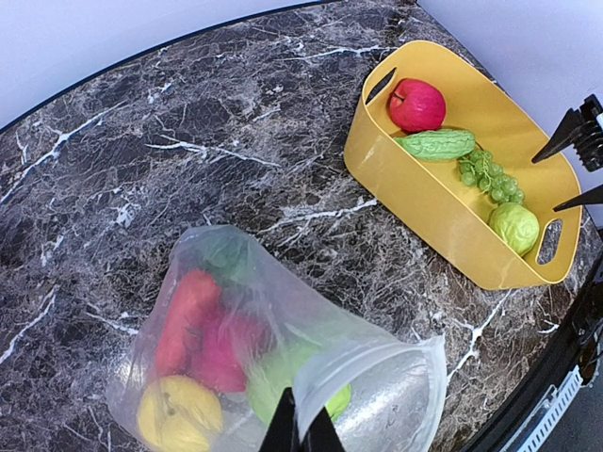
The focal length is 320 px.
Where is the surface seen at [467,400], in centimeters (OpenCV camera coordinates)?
(21.6, 21.4, 32.1)

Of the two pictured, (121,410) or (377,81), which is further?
(377,81)

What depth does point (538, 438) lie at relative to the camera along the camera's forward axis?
30.8 cm

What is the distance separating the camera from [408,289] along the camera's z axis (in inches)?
14.05

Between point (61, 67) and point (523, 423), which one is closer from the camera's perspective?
point (523, 423)

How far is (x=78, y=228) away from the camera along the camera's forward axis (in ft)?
1.050

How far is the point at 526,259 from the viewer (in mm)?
346

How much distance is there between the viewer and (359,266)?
0.357 meters

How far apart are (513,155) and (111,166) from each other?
544mm

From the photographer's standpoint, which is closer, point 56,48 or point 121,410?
point 121,410

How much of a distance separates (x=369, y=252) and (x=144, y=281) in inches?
9.92

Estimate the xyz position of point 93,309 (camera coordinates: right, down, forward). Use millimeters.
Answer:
(-215, 88, 296)

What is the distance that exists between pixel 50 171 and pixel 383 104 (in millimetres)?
461

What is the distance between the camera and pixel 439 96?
0.379 metres

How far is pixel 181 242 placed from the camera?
13.18 inches

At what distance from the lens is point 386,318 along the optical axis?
342 millimetres

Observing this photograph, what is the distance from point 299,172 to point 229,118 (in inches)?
4.61

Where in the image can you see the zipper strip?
(377, 350)
